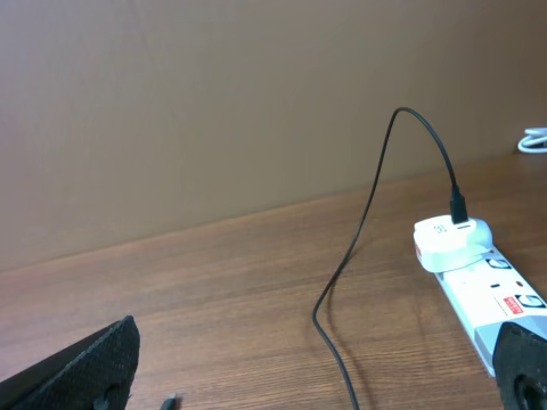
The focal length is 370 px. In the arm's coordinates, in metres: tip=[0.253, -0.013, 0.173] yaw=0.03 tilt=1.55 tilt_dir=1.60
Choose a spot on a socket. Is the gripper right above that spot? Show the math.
Socket: pixel (490, 297)
Where the gripper would land: below the image
Gap right in the image ≈ 0.108 m
Gap up in the image ≈ 0.171 m
Image right, in the arm's axes = (cos(yaw), sin(yaw)) = (cos(0.03), sin(0.03)) = (1.000, 0.030)
Image up, in the arm's axes = (-sin(yaw), cos(yaw)) = (-0.030, 1.000)
Move = gap right · image right + gap up · image up = 0.108 · (1.000, 0.030) + 0.171 · (-0.030, 1.000) = (0.103, 0.174) m
Target = tip + move = (0.253, -0.013) + (0.103, 0.174) = (0.356, 0.161) m
Distance to move = √(0.103² + 0.174²) = 0.202 m
Lined up (within 0.02 m)? 0.202 ≥ 0.02, so no
